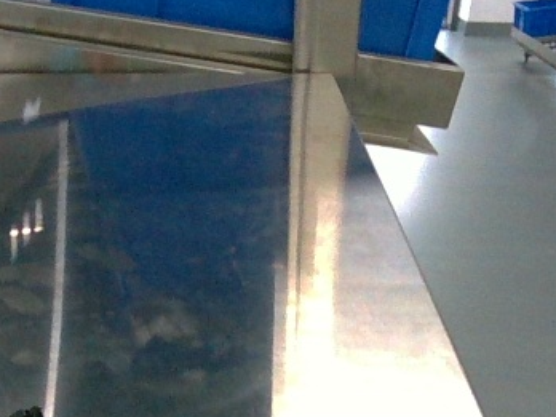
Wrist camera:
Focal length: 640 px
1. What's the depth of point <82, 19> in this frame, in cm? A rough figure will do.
It's roughly 72 cm from the lens.
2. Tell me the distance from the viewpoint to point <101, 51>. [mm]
Somewhere near 712 mm.
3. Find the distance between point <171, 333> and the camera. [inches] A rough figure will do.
The depth is 11 in.
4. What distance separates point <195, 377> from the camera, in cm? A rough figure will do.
Close to 24 cm.
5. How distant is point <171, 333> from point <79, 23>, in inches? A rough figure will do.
I get 22 in.
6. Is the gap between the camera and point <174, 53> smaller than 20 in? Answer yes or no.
no
